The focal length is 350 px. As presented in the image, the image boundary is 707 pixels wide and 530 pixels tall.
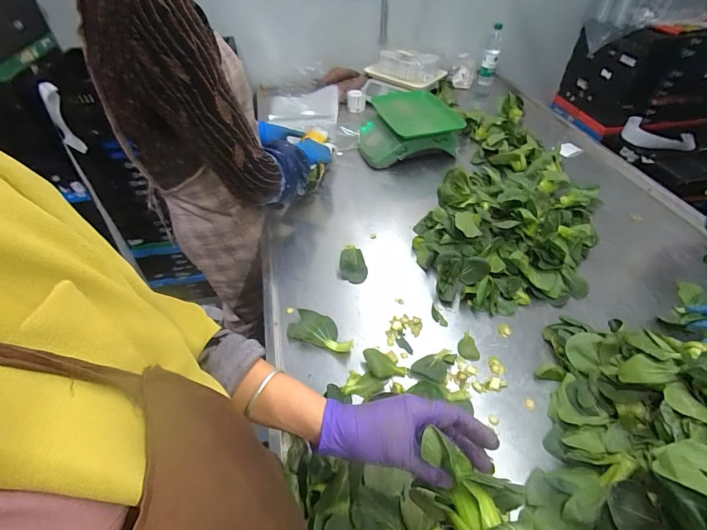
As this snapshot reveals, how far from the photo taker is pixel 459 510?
31.9cm

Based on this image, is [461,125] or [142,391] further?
[461,125]

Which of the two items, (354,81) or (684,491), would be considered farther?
(354,81)

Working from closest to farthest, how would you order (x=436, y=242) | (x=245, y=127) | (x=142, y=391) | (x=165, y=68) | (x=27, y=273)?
(x=27, y=273)
(x=142, y=391)
(x=165, y=68)
(x=245, y=127)
(x=436, y=242)

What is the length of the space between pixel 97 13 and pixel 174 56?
115 millimetres

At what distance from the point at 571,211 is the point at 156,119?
895 millimetres

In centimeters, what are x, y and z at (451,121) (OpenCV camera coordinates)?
(28.7, -42.1, 102.6)

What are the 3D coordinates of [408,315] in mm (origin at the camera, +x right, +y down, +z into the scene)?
(110, 101, 696)

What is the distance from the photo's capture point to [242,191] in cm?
64.8

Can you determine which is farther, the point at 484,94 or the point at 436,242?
the point at 484,94

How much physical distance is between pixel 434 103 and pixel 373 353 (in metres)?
0.881

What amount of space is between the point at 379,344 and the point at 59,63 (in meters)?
1.394

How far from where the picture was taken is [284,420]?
13.99 inches

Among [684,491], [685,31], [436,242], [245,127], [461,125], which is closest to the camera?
[684,491]

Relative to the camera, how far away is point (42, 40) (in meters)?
1.104

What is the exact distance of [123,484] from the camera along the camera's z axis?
0.160 metres

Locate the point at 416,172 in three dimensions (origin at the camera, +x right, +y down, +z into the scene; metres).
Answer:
(0.195, -0.285, 1.078)

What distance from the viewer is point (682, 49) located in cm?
135.3

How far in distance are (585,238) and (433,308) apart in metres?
0.400

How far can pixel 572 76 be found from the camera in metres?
1.631

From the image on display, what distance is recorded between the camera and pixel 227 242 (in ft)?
2.575

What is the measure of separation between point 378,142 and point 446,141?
0.204 meters

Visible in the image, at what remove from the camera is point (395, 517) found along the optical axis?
439mm
